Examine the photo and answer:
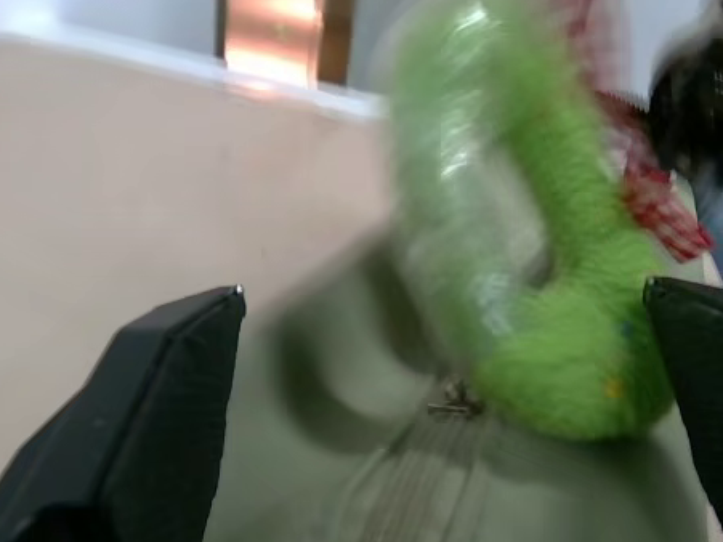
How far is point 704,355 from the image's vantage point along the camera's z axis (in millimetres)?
83

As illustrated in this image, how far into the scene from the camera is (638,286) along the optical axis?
11.6cm

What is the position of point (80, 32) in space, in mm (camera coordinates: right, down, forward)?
(-350, -298, 802)

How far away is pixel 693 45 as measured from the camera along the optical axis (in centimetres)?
24.5

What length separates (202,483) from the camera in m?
0.078

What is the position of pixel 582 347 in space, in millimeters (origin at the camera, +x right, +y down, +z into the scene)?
(38, 13, 107)

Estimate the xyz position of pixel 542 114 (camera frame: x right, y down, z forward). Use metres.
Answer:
(0.041, -0.035, 0.140)

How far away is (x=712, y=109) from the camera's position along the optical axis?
237mm

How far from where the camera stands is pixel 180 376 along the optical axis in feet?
0.243

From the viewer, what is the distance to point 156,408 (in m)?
0.067

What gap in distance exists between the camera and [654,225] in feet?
0.426

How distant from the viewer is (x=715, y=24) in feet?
0.770

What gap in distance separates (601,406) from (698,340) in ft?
0.073
